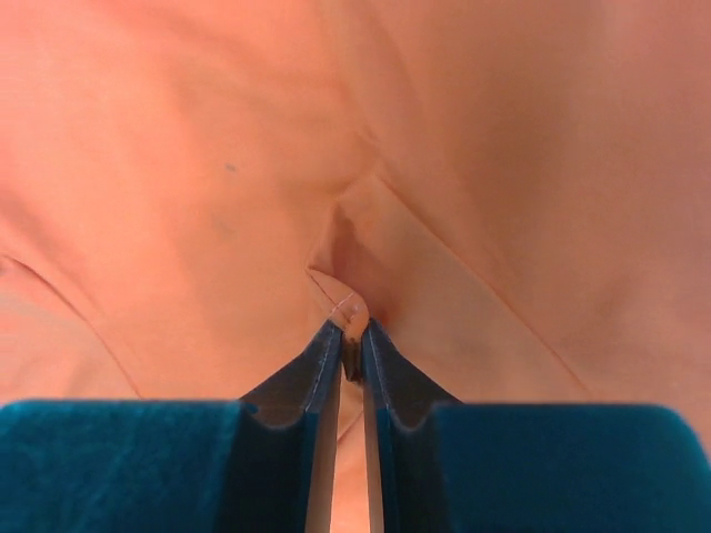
Camera-to-spot at <528, 317> range in cm? Number only.
14.4

farther from camera: the spot at <679, 126> or the spot at <138, 50>?
spot at <138, 50>

distance camera the spot at <528, 389>
(in cm) Number only.
15.6

Say the depth of the spot at <151, 109>. (in cm) Number only.
15.0

What's the camera's distance to the spot at <21, 102> in cm? Number only.
16.3

how far apart the spot at <151, 109> and the spot at <679, 126>
(in cm) Number only.
16.0

Need depth of the spot at <128, 23> from the camera. (in cm) Number only.
13.9

